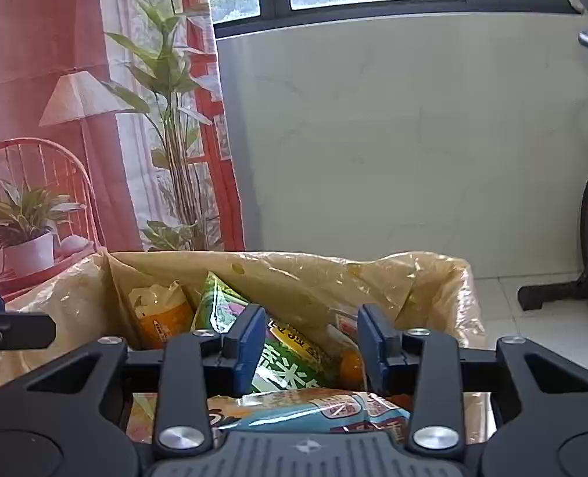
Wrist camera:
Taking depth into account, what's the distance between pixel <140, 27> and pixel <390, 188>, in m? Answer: Approximately 1.024 m.
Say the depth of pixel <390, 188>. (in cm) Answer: About 156.2 cm.
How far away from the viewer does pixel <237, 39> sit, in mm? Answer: Maybe 1489 mm.
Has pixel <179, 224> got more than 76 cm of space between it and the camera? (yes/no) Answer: Yes
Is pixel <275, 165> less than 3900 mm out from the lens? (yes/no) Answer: Yes
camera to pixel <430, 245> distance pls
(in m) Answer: Roughly 1.630 m.
